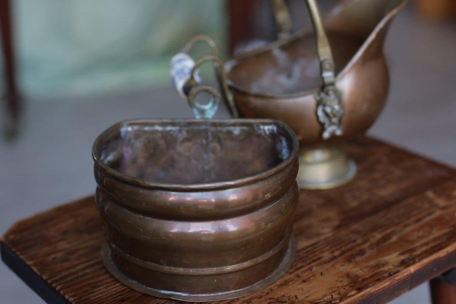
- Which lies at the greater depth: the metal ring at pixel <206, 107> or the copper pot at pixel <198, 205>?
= metal ring
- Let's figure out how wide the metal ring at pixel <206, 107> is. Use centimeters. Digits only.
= 3.5
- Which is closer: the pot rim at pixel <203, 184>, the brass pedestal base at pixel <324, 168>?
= pot rim
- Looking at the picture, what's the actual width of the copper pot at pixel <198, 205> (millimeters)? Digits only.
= 195
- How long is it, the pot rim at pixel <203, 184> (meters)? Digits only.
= 0.196
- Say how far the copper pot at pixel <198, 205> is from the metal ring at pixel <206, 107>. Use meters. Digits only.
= 0.215
